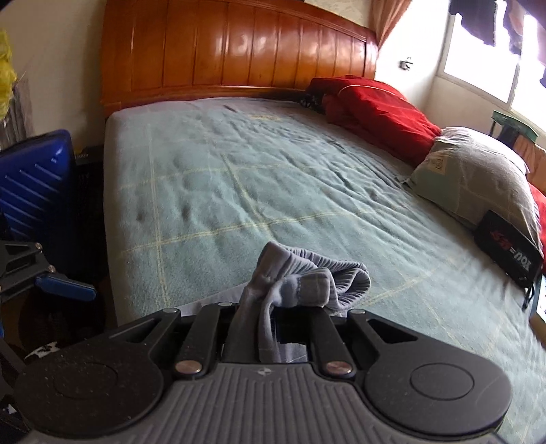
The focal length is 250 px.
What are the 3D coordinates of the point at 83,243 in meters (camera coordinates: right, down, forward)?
(-0.607, 0.030, 0.691)

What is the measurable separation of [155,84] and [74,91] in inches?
14.71

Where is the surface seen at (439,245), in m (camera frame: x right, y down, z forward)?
(0.329, 0.019, 0.398)

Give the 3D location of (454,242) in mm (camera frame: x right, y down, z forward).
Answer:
(388, 16, 418)

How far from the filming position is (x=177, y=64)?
780mm

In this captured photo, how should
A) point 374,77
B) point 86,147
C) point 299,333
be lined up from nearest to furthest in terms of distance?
1. point 299,333
2. point 86,147
3. point 374,77

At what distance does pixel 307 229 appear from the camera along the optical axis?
0.358 metres

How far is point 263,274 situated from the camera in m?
0.102

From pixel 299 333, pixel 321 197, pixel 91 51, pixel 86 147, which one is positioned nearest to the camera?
pixel 299 333

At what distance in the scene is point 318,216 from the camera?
384 millimetres

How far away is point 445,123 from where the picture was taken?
1.783m

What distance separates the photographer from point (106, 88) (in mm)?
683

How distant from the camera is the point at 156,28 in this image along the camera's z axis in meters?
0.641

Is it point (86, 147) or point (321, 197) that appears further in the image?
point (86, 147)

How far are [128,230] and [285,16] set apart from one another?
116.3cm

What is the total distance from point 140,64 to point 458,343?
114.6cm

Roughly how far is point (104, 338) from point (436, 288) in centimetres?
39.0

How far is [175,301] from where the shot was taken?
0.776 feet

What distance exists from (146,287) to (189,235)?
8.9 centimetres

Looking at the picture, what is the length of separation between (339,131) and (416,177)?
1.228ft

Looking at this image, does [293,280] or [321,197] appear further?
[321,197]

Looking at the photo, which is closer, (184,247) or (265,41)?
(184,247)

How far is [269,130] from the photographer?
0.690 m
